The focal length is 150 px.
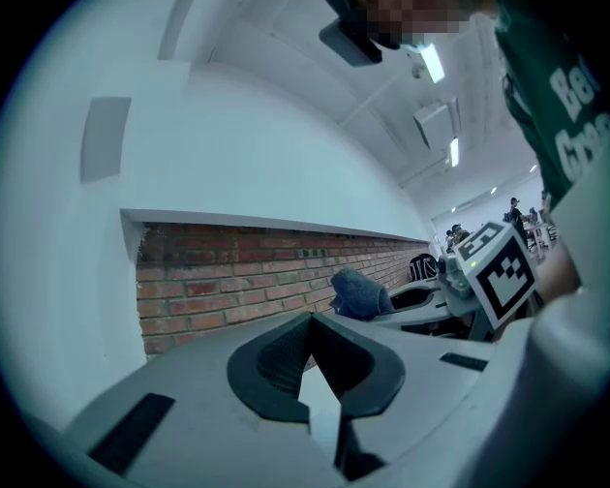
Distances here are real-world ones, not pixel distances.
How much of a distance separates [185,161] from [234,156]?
0.170 metres

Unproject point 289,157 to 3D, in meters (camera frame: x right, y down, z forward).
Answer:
(-0.072, -0.408, 0.629)

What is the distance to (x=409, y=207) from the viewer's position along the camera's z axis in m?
2.034

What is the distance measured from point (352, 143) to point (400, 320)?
1.729 m

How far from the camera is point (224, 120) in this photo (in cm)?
45.4

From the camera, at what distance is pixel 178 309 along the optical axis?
0.344 m

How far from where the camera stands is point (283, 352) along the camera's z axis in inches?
2.90

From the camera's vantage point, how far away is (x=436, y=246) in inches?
113.24

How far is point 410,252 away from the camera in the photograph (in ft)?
6.320

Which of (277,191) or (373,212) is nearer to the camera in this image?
(277,191)

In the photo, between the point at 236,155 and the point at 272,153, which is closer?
the point at 236,155

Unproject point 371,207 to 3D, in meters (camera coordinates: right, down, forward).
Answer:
(0.494, -0.271, 1.018)

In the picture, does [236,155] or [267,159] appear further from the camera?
[267,159]

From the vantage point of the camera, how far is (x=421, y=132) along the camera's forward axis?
6.119 ft

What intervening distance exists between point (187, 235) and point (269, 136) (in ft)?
1.836

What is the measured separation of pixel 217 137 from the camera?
0.418 m

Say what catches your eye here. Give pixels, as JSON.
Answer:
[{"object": "folded dark blue cloth", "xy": [361, 292]}]

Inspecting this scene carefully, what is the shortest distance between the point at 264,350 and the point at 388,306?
144mm
